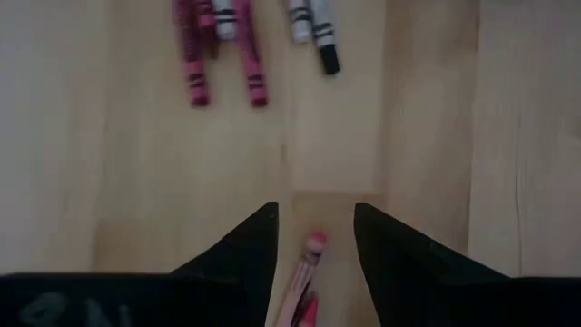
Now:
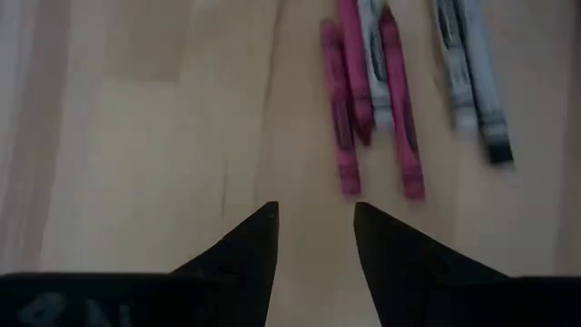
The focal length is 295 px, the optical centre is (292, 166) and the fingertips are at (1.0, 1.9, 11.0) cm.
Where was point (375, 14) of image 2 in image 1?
out of view
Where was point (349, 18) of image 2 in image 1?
out of view
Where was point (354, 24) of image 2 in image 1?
out of view
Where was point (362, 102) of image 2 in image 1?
[206, 15]
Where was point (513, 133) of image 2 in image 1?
[342, 42]
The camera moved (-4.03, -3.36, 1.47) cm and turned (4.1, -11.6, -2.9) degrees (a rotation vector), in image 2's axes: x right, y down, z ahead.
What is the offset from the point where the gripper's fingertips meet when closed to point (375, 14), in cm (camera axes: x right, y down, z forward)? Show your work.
Match in image 1: out of view, so can't triangulate
Depth ≈ 13.5 cm
Right of the camera = (x - centre x) * depth / focal length = (375 - 292) * 13.5 / 295 = 3.8 cm
Down from the camera = (y - centre y) * depth / focal length = (14 - 166) * 13.5 / 295 = -7.0 cm
Offset = (right, down, depth) - fingertips = (3.8, -7.0, 13.5) - (1.0, 1.9, 11.0) = (2.8, -8.9, 2.5) cm
Between the fingers? no
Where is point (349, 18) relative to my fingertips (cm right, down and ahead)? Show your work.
Match in image 1: out of view, so can't triangulate
Depth ≈ 13.6 cm
Right of the camera = (x - centre x) * depth / focal length = (349 - 292) * 13.6 / 295 = 2.6 cm
Down from the camera = (y - centre y) * depth / focal length = (18 - 166) * 13.6 / 295 = -6.8 cm
Offset = (right, down, depth) - fingertips = (2.6, -6.8, 13.6) - (1.0, 1.9, 11.0) = (1.6, -8.7, 2.6) cm
Between the fingers? no
